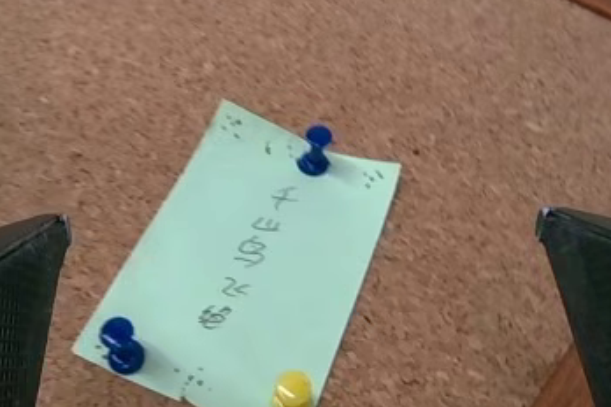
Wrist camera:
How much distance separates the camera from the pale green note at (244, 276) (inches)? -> Around 6.2 in
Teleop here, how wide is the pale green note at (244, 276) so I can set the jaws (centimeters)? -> Around 5.1 cm
